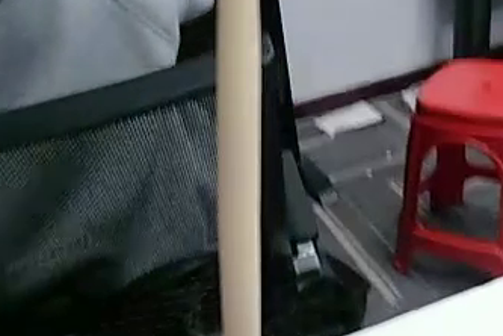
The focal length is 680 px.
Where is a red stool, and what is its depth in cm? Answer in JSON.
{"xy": [496, 108], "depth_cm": 136.4}
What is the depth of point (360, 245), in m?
1.68
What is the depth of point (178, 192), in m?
0.65
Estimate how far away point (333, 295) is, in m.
0.85
